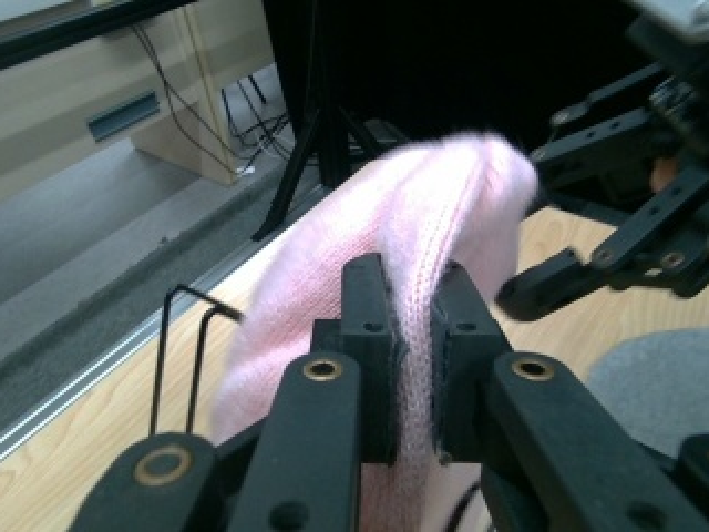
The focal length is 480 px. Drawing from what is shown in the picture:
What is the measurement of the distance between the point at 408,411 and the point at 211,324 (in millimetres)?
379

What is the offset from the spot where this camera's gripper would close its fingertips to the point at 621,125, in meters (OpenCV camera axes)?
(0.103, -0.066, 0.090)

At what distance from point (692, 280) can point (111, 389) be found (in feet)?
1.32

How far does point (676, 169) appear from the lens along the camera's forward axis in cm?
19.9

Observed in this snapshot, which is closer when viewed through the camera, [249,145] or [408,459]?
[408,459]

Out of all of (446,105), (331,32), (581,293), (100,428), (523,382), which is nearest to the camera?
(523,382)

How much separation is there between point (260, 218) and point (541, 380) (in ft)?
4.94

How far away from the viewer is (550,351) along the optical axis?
1.277 ft

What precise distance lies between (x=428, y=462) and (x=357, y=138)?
4.780ft

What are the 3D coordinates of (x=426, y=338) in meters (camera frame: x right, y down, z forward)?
(0.013, 0.013, 0.088)

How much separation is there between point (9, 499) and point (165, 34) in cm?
128.3

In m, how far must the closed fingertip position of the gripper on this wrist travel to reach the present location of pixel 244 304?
0.36

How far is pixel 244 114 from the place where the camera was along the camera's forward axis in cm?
205.9

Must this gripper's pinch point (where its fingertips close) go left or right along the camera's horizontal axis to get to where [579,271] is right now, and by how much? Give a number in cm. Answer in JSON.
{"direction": "right", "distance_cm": 7.5}

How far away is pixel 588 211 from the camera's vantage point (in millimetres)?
1362

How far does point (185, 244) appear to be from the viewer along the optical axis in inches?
56.97

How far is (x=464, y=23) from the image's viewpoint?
1.23 m

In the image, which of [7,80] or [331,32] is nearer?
[7,80]

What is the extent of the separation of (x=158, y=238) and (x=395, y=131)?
2.802 feet

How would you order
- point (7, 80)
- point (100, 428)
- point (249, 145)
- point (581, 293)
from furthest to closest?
point (249, 145) > point (7, 80) > point (100, 428) > point (581, 293)

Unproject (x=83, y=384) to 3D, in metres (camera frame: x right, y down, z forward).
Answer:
(-0.627, 0.274, 1.095)

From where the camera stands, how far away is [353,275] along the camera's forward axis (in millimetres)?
99

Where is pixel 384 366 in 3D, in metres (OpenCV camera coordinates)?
(0.005, 0.016, 0.078)

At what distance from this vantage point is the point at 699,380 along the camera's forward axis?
35.8 centimetres

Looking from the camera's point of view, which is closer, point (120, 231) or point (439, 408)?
point (439, 408)

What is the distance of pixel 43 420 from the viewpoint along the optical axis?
40.73 inches

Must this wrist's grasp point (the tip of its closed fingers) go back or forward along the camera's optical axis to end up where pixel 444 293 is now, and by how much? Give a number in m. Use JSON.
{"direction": "back", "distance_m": 0.021}
